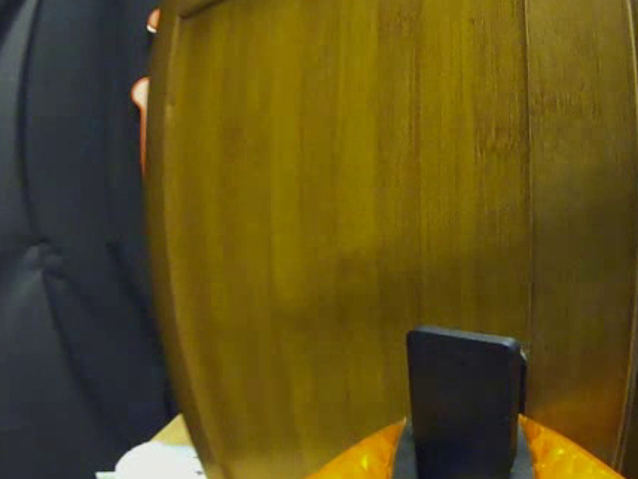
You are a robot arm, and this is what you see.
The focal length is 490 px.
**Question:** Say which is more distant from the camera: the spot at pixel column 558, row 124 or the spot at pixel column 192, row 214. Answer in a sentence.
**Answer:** Between the spot at pixel column 558, row 124 and the spot at pixel column 192, row 214, the one lying at greater depth is the spot at pixel column 192, row 214.

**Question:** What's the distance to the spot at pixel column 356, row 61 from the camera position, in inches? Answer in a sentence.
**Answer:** Seen from the camera, the spot at pixel column 356, row 61 lies at a depth of 7.4 in.

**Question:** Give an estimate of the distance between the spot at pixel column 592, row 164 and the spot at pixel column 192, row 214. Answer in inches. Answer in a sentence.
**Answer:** The distance from the spot at pixel column 592, row 164 to the spot at pixel column 192, row 214 is 8.8 in.

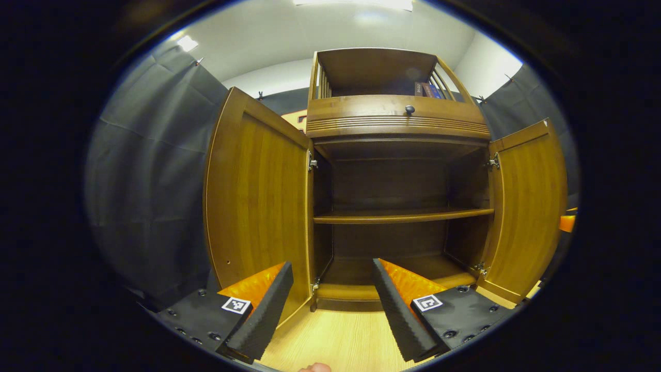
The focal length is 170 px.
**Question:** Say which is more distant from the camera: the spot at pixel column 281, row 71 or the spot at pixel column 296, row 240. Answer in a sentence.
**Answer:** Between the spot at pixel column 281, row 71 and the spot at pixel column 296, row 240, the one lying at greater depth is the spot at pixel column 281, row 71.

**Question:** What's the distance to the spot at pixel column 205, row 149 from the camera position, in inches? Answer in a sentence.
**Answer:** Seen from the camera, the spot at pixel column 205, row 149 lies at a depth of 29.2 in.

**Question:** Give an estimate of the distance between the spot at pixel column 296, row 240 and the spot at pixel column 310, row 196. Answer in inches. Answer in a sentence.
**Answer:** The distance from the spot at pixel column 296, row 240 to the spot at pixel column 310, row 196 is 5.2 in.

